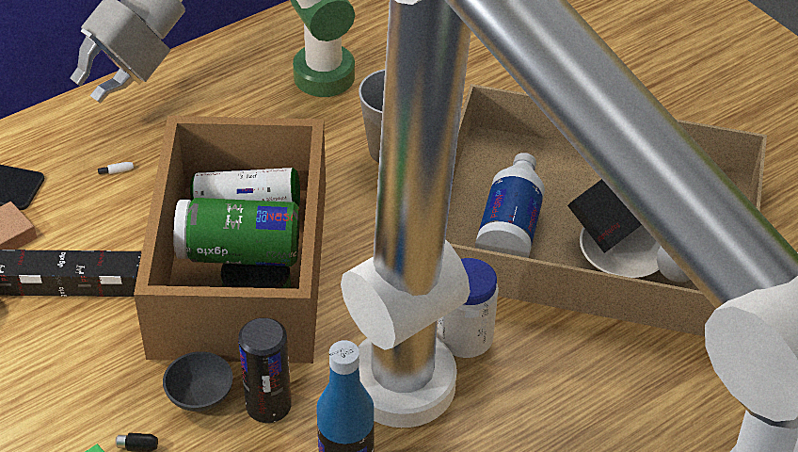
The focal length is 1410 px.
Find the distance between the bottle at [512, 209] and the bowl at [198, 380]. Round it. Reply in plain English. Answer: Approximately 0.4 metres.
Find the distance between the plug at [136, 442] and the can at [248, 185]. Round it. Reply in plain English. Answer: Approximately 0.4 metres.
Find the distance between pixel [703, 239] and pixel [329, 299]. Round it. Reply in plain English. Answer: Approximately 0.8 metres.
